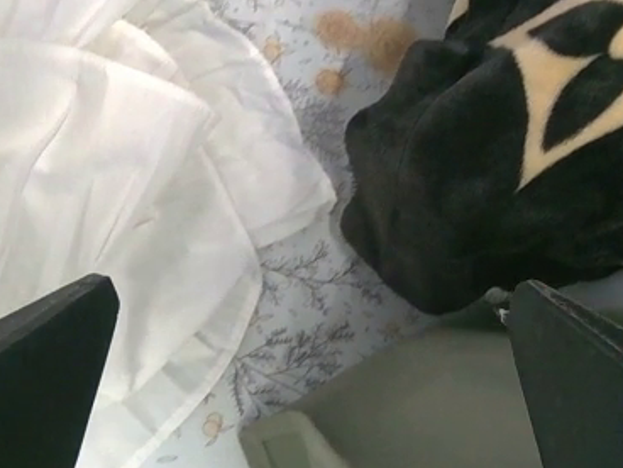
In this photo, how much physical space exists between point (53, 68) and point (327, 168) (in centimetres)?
18.1

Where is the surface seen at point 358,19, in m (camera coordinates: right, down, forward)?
(0.033, -0.152, 0.463)

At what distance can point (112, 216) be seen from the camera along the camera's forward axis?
0.344 metres

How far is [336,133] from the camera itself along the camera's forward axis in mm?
444

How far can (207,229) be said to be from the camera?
0.395 metres

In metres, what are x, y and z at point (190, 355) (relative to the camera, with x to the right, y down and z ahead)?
(-0.071, 0.071, 0.391)

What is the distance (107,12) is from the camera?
1.157 feet

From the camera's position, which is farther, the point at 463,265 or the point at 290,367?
the point at 290,367

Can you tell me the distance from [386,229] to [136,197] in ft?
0.464

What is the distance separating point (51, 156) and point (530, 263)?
27.5 cm

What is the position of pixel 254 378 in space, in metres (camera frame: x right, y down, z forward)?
(-0.035, 0.089, 0.407)

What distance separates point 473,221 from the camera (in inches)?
13.73

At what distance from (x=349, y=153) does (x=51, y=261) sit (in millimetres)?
169

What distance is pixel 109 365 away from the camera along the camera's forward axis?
1.171ft

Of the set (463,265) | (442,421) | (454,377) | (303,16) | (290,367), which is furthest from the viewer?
(303,16)

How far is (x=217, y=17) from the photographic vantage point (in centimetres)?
43.0

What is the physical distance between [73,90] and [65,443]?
0.254m

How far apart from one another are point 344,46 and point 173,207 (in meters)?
0.174

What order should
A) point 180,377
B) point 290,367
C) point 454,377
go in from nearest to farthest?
point 454,377
point 180,377
point 290,367

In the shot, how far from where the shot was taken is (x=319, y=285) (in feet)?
1.401

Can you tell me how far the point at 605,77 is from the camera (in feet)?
1.039

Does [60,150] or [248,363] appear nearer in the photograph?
[60,150]

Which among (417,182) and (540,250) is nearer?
(417,182)
